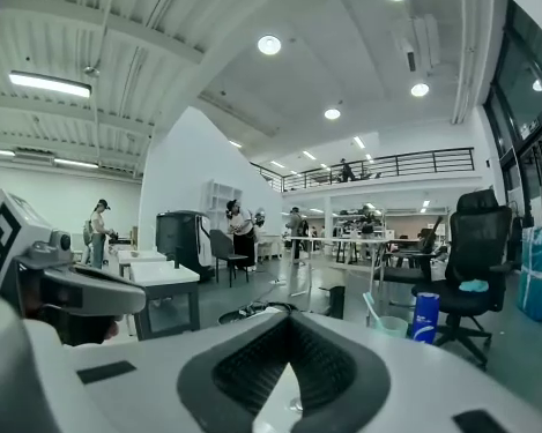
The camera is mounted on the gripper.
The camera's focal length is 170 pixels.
Q1. what depth is the spot at (145,131) at
(Unit: meters)
A1. 2.53m

Q2. what depth is the spot at (413,336) at
(Unit: meters)
A2. 0.26m

Q3. what depth is the spot at (276,61) at
(Unit: meters)
A3. 3.87m

Q4. what depth is the spot at (303,111) at
(Unit: meters)
A4. 5.73m

